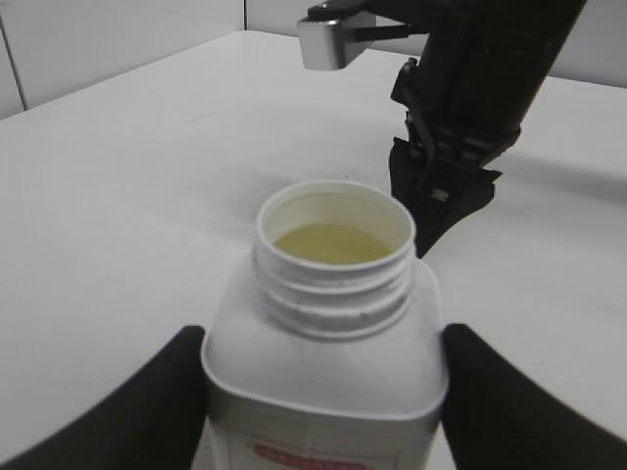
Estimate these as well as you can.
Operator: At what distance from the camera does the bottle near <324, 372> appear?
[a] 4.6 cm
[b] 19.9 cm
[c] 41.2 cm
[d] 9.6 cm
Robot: [d] 9.6 cm
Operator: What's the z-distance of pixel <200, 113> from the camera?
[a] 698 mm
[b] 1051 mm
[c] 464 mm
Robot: [c] 464 mm
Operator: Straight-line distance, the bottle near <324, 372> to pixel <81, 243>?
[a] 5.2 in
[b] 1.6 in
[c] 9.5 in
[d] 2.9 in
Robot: [c] 9.5 in
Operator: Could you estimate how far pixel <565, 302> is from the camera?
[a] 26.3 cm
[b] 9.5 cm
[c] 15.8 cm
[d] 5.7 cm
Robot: [a] 26.3 cm
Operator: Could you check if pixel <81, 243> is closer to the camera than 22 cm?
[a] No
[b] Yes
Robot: [a] No
